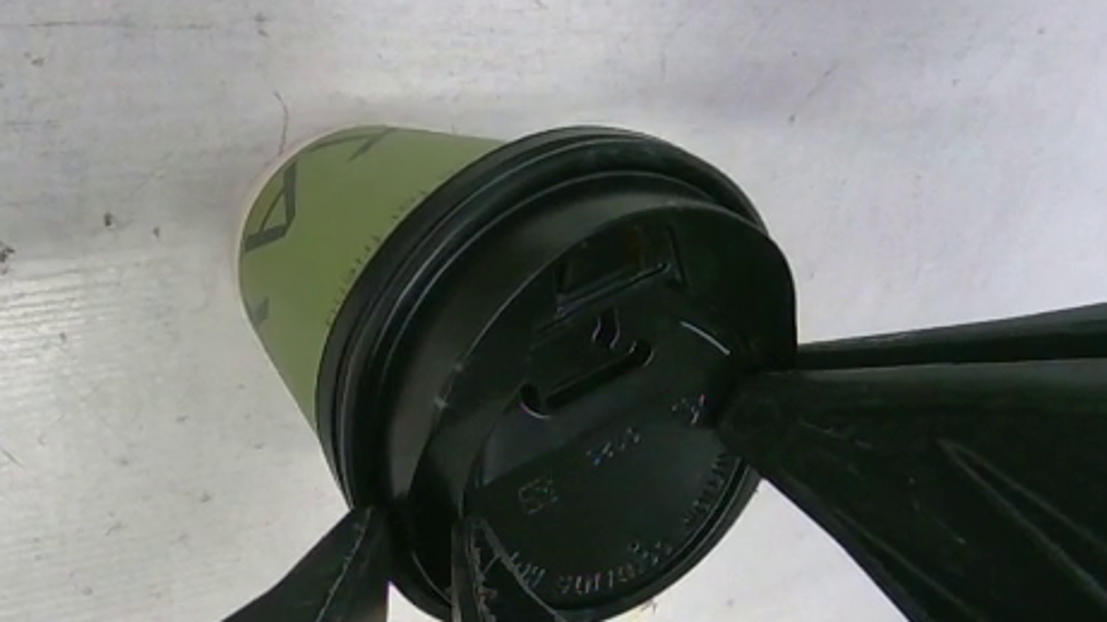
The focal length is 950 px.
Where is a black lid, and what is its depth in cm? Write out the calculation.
Pixel: (555, 323)
Opposite edges: (350, 499), (778, 260)
Span in the image = √((778 − 350)² + (499 − 260)²) = 490 px
Real span ≈ 7.7 cm
Distance from the camera = focal length × real span / span in the image = 950 × 7.7 / 490 = 14.9 cm
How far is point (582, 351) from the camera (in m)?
0.14
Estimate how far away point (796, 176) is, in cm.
30.6
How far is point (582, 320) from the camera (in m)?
0.14
